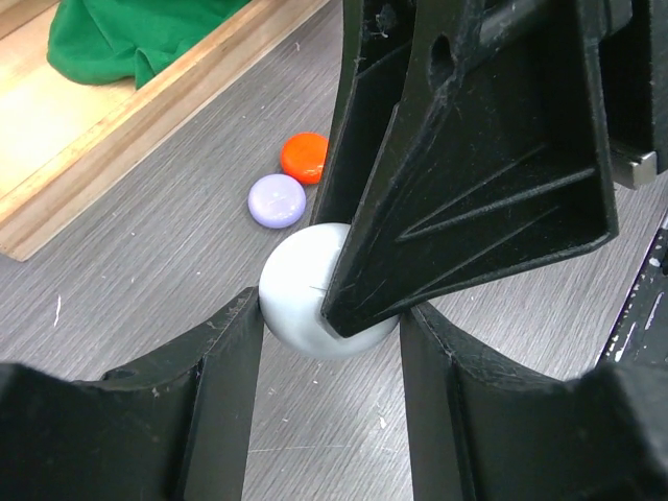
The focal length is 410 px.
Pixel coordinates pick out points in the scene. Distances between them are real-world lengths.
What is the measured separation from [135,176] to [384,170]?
0.34 m

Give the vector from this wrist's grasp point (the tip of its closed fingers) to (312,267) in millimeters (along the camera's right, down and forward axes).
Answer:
(-4, -12, -24)

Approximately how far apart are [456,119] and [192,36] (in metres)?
0.40

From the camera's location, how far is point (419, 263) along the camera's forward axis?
0.373ft

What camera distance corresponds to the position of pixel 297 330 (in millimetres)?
132

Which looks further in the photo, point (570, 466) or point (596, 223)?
point (596, 223)

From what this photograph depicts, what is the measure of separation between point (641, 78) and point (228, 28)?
0.37 metres

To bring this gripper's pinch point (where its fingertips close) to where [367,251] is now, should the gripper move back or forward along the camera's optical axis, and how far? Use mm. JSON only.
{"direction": "back", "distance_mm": 43}

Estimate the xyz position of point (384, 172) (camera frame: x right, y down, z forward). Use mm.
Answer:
(12, -19, 98)

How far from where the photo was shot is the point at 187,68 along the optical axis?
1.165 ft

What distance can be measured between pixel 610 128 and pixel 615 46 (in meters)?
0.02

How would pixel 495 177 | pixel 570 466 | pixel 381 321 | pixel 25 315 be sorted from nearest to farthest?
pixel 570 466, pixel 495 177, pixel 381 321, pixel 25 315

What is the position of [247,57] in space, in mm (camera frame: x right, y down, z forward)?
(-87, -196, 410)

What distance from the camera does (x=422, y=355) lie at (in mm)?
112

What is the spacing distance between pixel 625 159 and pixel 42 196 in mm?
366

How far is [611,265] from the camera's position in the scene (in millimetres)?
351

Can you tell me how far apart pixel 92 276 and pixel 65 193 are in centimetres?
7.0

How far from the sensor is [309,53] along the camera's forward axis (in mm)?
431

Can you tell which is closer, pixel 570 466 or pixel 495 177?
pixel 570 466

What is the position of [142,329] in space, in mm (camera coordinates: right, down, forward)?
(-151, 61, 320)

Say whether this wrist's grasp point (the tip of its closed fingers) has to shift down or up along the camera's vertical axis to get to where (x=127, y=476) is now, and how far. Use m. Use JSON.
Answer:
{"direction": "down", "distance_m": 0.016}

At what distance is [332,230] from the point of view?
0.13 m

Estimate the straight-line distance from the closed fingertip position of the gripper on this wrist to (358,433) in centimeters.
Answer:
18.8

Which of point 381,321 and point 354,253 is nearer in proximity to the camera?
point 354,253

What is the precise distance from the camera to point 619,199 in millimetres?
375

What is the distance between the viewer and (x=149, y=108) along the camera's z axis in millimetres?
346

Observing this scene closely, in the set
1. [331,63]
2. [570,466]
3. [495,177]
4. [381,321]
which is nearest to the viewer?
[570,466]
